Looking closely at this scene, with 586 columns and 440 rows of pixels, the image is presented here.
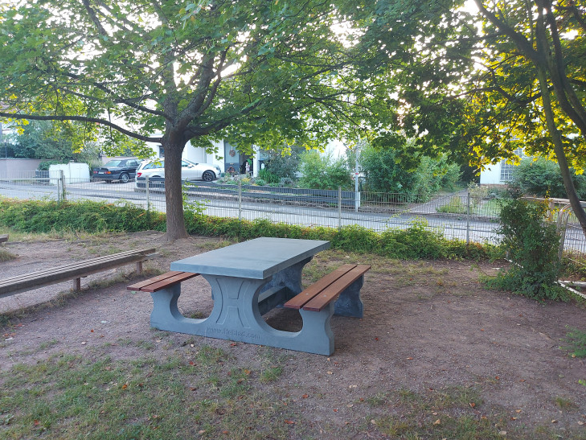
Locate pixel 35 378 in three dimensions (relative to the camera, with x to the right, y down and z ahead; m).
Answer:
(-2.21, 1.36, 3.99)

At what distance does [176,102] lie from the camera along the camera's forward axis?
10.0 meters

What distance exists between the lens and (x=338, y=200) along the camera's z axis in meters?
10.4

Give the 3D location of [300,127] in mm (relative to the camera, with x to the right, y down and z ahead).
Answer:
(135, -1728, 8690)

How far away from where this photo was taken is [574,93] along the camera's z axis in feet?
15.3

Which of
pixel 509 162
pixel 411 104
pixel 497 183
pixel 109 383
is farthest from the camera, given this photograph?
pixel 497 183

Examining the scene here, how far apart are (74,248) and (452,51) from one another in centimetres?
852

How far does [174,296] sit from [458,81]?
4.91 meters

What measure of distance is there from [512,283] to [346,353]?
3.59m

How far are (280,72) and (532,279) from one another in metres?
4.66

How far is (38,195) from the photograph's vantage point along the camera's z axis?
14618 mm

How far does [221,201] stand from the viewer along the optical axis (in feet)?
39.6

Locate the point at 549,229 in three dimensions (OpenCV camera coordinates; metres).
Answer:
(3.56, 0.13, 6.49)

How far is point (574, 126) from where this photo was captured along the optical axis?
734 cm

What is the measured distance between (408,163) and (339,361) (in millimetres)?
3724

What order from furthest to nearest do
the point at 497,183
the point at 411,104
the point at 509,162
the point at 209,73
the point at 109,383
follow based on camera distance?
the point at 497,183 → the point at 209,73 → the point at 509,162 → the point at 411,104 → the point at 109,383

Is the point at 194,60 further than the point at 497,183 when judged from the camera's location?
No

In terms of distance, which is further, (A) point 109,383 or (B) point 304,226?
(B) point 304,226

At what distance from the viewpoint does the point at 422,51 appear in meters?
6.22

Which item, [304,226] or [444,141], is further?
[304,226]

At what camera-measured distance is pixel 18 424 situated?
3.28 m

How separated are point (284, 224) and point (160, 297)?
608 cm

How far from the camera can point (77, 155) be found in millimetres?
34767
